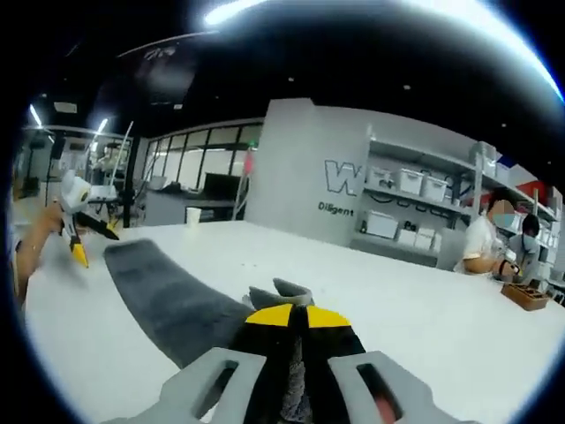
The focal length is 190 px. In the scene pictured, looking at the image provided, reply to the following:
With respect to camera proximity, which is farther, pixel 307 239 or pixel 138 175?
pixel 138 175

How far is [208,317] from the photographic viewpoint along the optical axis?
240mm

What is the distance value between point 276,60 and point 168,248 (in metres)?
2.406

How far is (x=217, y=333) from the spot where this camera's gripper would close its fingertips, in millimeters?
175

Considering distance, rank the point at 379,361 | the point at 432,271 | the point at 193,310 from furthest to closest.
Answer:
1. the point at 432,271
2. the point at 193,310
3. the point at 379,361

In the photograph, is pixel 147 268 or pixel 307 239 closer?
pixel 147 268

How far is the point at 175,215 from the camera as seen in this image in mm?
2049

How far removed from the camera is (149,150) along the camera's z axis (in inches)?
192.13

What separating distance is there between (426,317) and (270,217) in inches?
105.86

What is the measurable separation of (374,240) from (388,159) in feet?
3.949

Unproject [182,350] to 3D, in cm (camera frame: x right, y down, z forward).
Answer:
(-13.6, 16.0, 15.8)

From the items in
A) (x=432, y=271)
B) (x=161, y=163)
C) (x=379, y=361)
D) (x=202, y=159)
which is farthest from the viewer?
(x=161, y=163)

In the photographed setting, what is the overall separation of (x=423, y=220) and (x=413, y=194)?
82.0cm

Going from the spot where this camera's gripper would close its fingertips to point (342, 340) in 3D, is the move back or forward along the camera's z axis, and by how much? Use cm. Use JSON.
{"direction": "back", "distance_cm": 5.6}

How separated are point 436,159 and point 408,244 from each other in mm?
1131

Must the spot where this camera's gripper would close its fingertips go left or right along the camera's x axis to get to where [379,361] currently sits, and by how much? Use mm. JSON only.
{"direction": "right", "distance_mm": 23}

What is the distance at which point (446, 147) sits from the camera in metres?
1.978

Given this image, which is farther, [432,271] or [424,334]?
[432,271]

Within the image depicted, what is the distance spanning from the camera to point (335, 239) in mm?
2667

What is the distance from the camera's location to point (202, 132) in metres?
4.083

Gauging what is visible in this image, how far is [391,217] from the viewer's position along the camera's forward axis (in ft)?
6.708

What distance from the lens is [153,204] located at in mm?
2183

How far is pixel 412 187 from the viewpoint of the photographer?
1.705 m

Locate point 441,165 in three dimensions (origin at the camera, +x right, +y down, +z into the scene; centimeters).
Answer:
(197.4, -72.5, 181.9)

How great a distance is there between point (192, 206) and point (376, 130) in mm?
2789

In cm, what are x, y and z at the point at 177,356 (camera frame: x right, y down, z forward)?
(-13.9, 16.3, 14.6)

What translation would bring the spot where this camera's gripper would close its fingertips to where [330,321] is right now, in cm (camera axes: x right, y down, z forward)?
(0.9, 0.0, -3.8)
